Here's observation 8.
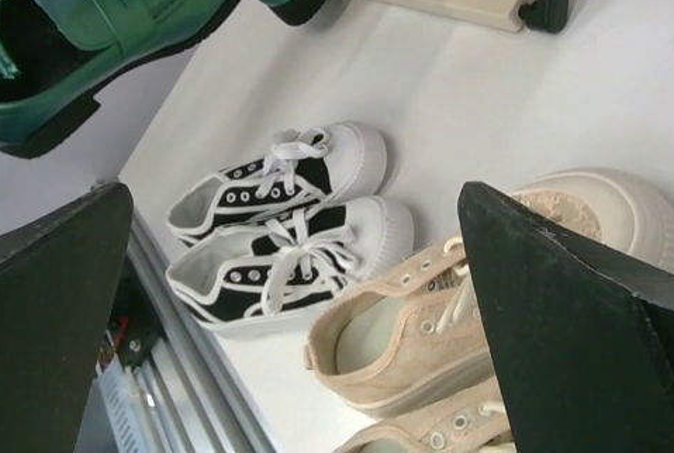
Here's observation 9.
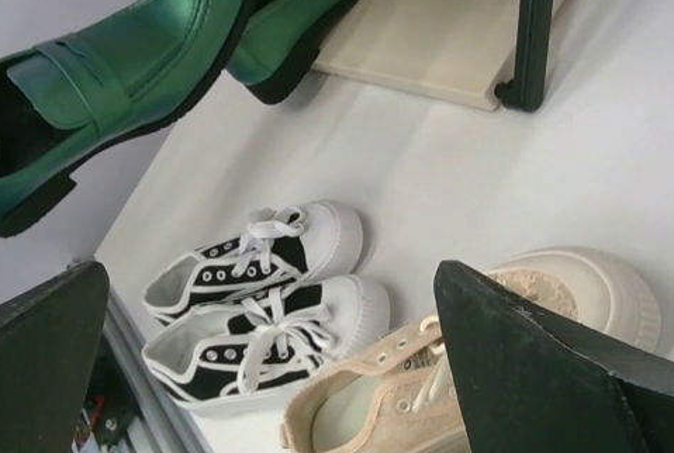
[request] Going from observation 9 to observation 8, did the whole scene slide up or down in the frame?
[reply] up
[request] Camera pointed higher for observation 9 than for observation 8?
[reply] yes
